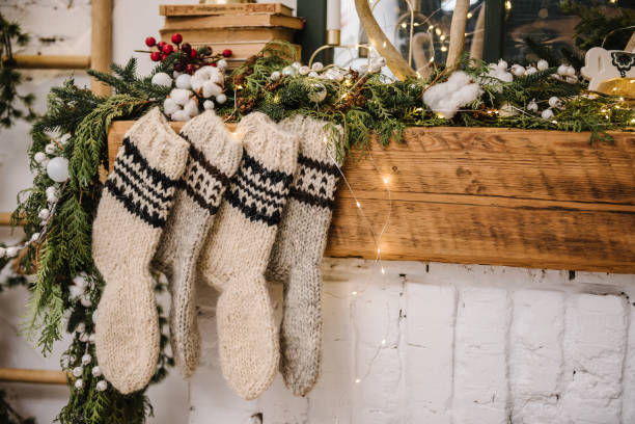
What's the distance to the red berry cluster from the camera position?
about 32.8 inches
What's the camera depth reading for the knitted christmas stocking at [249, 256]?
about 28.8 inches
Quick check: how far is the white knitted stocking at [134, 249] from pixel [578, 305]?
about 27.3 inches
What distance is the white knitted stocking at [134, 249] from the camera at?
about 28.6 inches
How far apart, point to point, are the red berry cluster at [184, 54] and the knitted christmas stocking at [249, 256]?
about 14.4 inches
Give me the depth of pixel [416, 179].
about 28.9 inches
How far from the camera would you say pixel [508, 96] is?
about 29.7 inches
